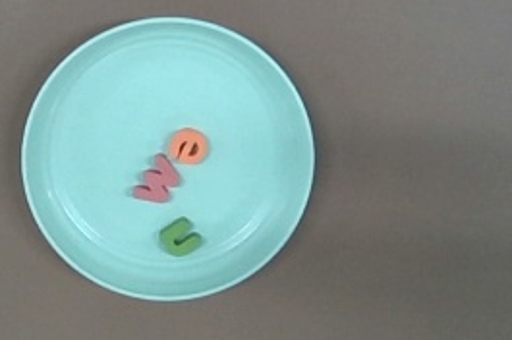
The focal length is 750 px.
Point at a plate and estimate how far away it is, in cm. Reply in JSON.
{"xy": [157, 78], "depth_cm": 51.5}
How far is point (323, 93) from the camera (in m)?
0.527
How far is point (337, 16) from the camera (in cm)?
51.7
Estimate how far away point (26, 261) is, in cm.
54.9
